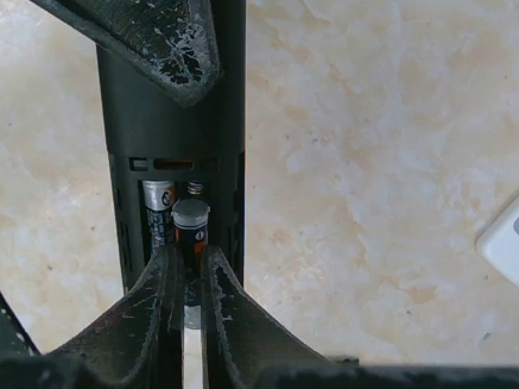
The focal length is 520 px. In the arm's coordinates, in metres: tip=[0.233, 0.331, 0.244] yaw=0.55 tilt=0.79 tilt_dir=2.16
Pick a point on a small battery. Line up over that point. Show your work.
Small battery: pixel (189, 209)
Spot straight below the gripper: (212, 188)
Offset right in the picture ~ -0.001 m
Offset up in the picture ~ 0.014 m (measured parallel to the ground, though from here the point appears below the landing spot)
Picture right, in the arm's axes = (cos(yaw), sin(yaw)) = (cos(0.55), sin(0.55)) = (0.853, 0.523)
Picture up, in the arm's axes = (-sin(yaw), cos(yaw)) = (-0.523, 0.853)
Move = offset right * picture right + offset up * picture up = -0.001 * (0.853, 0.523) + 0.014 * (-0.523, 0.853) = (-0.008, 0.011) m
Goal = tip + move = (0.233, 0.331) + (-0.008, 0.011) = (0.225, 0.342) m
Length of the move = sqrt((-0.008)**2 + 0.011**2) = 0.014 m
Lined up already (within 0.02 m)? 0.014 < 0.02, so yes
